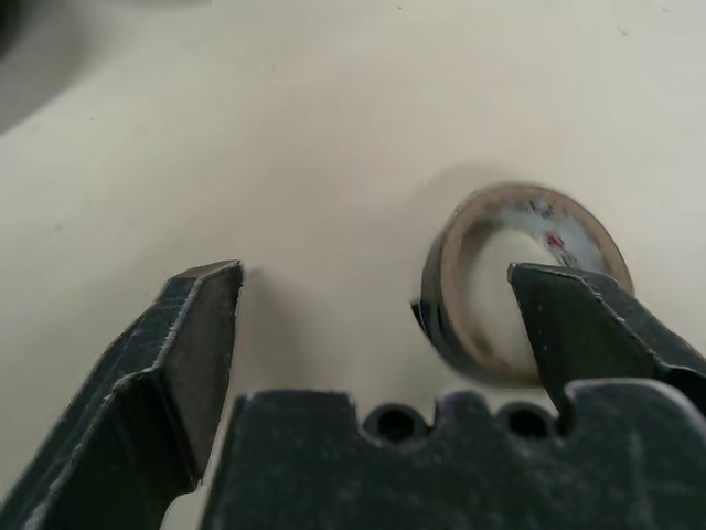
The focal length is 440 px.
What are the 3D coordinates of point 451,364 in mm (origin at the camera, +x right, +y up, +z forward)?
(25, -25, 107)

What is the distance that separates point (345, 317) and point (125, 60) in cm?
9.7

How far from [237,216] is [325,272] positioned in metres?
0.027

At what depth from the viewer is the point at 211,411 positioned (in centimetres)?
7.6

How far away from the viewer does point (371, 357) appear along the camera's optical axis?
0.350ft

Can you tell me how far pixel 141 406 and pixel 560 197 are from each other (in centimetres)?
10.6

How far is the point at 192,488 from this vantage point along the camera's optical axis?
0.227ft

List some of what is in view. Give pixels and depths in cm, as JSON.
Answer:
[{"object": "small black tape roll", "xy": [450, 281], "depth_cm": 10.3}]

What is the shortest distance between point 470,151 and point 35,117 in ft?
0.393

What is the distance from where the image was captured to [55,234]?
0.350 feet

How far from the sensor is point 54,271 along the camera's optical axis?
0.103 m

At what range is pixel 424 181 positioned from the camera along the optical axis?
0.123 metres

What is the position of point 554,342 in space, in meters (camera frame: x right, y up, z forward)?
(0.040, -0.016, 0.086)

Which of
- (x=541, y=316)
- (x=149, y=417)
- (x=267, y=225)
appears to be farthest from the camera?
(x=267, y=225)

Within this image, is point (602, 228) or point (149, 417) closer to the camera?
point (149, 417)

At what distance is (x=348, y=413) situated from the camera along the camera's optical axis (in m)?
0.055

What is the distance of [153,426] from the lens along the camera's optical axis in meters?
0.061

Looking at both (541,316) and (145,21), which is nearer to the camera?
(541,316)
